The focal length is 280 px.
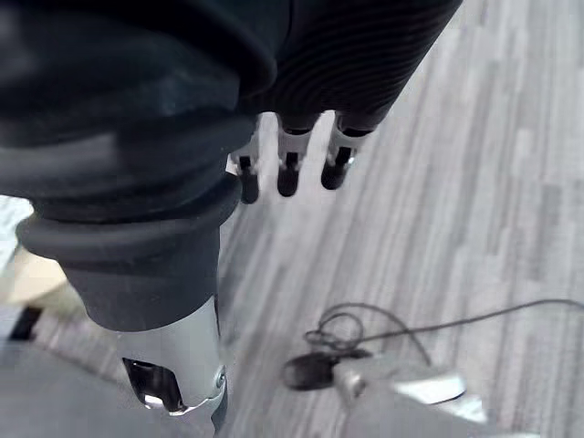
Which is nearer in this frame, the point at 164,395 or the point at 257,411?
the point at 164,395

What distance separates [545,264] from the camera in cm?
59.3

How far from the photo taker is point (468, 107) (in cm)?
76.5

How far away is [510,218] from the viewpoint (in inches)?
25.20

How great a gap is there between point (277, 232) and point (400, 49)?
657 mm

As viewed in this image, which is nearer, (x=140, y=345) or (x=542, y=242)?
(x=140, y=345)

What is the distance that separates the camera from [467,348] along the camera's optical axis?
0.56 m

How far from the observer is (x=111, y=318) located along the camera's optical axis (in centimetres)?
6.2

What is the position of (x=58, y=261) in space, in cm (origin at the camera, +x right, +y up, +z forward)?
(-4.4, -0.6, 5.4)

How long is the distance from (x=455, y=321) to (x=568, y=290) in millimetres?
241

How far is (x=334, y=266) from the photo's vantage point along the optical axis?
65.8cm

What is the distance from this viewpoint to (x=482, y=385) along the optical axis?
1.747 ft

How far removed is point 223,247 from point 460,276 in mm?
563

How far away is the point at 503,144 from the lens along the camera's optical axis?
27.92 inches

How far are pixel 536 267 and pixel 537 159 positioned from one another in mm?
285

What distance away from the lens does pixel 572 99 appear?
0.72 metres

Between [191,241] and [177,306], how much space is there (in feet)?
0.06

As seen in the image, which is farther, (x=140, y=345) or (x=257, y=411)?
(x=257, y=411)

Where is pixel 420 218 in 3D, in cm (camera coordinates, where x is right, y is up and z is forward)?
(33.0, 3.0, 67.2)

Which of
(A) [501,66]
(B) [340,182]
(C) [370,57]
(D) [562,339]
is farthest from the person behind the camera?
(A) [501,66]

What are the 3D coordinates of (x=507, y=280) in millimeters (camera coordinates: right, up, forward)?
(481, -107, 594)

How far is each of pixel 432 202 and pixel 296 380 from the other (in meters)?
0.52

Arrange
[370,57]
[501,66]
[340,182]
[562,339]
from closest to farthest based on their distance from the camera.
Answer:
[370,57] < [340,182] < [562,339] < [501,66]
